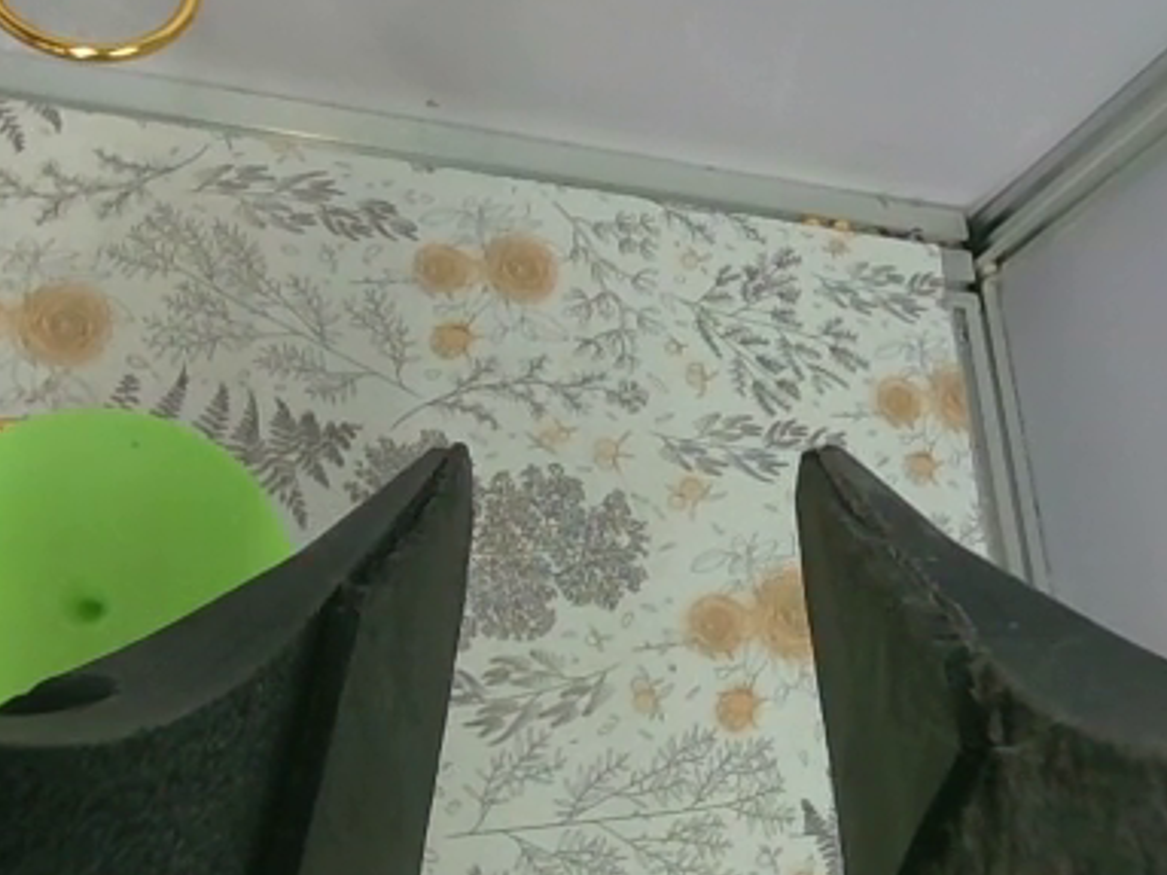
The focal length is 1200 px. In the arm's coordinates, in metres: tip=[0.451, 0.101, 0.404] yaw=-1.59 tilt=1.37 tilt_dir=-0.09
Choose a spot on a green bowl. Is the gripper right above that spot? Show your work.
Green bowl: pixel (77, 528)
Spot straight below the gripper: (330, 790)
Error right in the image ≈ -0.077 m
Error up in the image ≈ 0.017 m
Image right, in the arm's axes = (cos(yaw), sin(yaw)) = (cos(-1.59), sin(-1.59)) = (-0.019, -1.000)
Image up, in the arm's axes = (-sin(yaw), cos(yaw)) = (1.000, -0.019)
Move = error right * image right + error up * image up = -0.077 * (-0.019, -1.000) + 0.017 * (1.000, -0.019) = (0.018, 0.077) m
Goal = tip + move = (0.451, 0.101) + (0.018, 0.077) = (0.469, 0.178) m
Length of the move = sqrt(0.018^2 + 0.077^2) = 0.079 m
Lined up (within 0.02 m)? 0.079 >= 0.02, so no
